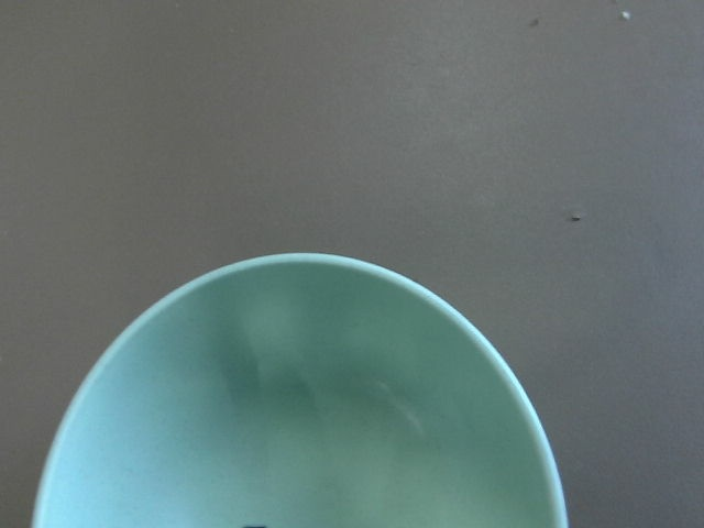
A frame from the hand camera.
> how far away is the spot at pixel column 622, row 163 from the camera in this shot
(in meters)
0.194 meters.
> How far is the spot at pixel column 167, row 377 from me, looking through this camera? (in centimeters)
16.1 centimeters.
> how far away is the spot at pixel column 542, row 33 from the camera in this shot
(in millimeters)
220 millimeters.
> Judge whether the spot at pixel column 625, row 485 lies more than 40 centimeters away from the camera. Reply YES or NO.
NO.
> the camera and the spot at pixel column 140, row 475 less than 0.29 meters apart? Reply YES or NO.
YES.
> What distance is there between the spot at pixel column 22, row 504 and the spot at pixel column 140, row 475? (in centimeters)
7.4 centimeters.
